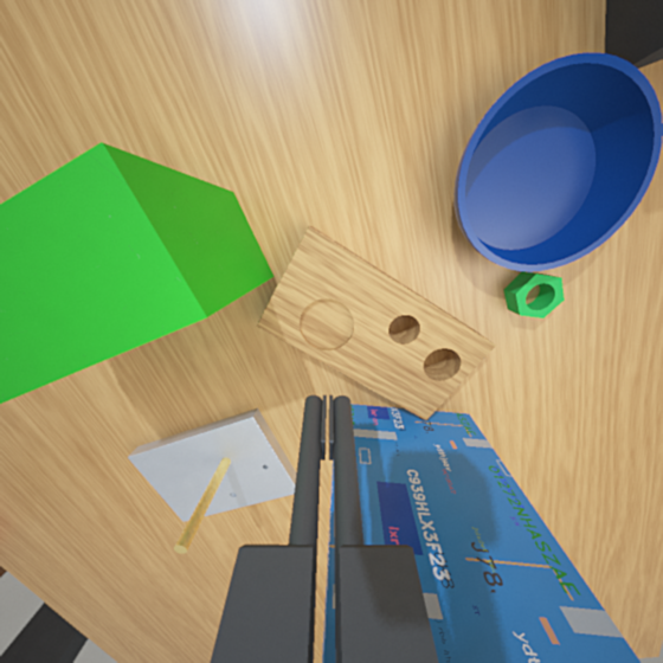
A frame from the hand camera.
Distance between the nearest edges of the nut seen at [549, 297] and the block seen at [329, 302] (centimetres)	2.3
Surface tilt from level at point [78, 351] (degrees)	0
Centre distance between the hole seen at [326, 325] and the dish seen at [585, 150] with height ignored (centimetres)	13.6
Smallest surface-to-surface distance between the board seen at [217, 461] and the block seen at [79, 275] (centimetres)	8.9
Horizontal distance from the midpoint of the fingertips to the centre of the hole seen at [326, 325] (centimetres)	1.5
